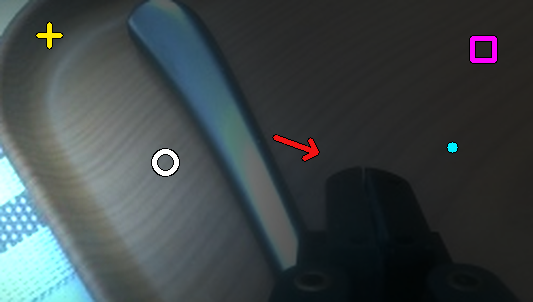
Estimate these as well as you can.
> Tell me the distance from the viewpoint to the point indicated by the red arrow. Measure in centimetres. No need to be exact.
12 centimetres
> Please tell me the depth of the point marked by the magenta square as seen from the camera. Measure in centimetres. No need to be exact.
13 centimetres
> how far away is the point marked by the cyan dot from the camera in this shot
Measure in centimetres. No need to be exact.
12 centimetres
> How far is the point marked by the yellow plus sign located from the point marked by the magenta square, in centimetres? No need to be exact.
12 centimetres
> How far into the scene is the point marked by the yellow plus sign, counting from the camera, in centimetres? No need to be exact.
13 centimetres
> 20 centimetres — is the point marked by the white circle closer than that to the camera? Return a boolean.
true
